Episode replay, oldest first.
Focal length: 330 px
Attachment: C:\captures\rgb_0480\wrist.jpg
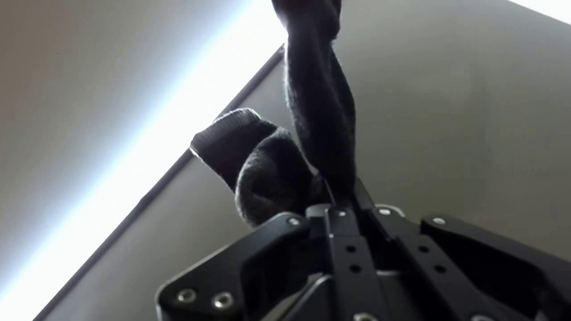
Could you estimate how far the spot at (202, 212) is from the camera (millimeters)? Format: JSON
{"result_mm": 476}

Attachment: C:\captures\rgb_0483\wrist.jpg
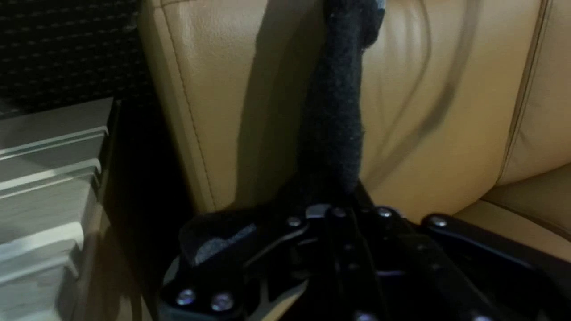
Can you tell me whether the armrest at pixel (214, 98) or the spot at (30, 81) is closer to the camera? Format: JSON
{"result": "armrest at pixel (214, 98)"}

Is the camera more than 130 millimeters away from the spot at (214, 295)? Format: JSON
{"result": false}

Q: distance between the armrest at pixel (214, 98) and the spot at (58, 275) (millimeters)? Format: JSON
{"result_mm": 133}

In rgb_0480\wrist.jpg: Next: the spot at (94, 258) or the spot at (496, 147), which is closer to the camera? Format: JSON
{"result": "spot at (496, 147)"}

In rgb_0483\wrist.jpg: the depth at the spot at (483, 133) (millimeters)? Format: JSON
{"result_mm": 649}

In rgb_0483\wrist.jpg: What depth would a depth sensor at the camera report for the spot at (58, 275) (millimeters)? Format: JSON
{"result_mm": 185}

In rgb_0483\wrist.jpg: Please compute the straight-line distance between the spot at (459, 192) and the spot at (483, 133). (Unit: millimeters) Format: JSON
{"result_mm": 128}

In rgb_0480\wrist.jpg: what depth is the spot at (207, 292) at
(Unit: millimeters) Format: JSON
{"result_mm": 86}

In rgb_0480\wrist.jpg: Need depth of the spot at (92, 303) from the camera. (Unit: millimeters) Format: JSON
{"result_mm": 511}

